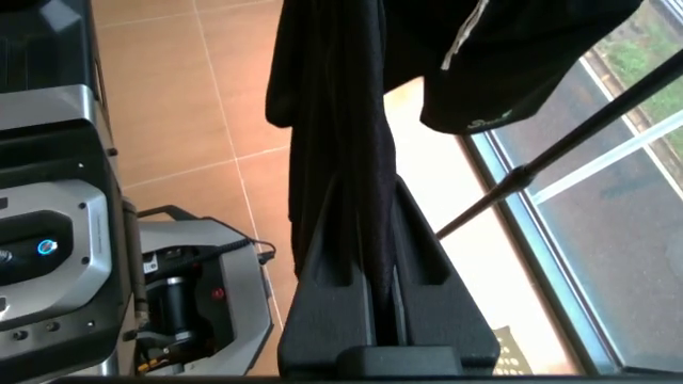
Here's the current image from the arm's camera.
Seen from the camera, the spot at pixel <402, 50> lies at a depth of 1.9ft.
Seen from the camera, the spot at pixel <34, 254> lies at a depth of 1.2ft.
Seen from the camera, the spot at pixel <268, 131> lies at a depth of 4.4ft.
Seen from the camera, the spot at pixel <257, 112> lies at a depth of 4.5ft.
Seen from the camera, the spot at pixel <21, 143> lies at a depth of 1.3ft.
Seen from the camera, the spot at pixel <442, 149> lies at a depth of 4.6ft.
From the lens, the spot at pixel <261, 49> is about 4.8ft away.
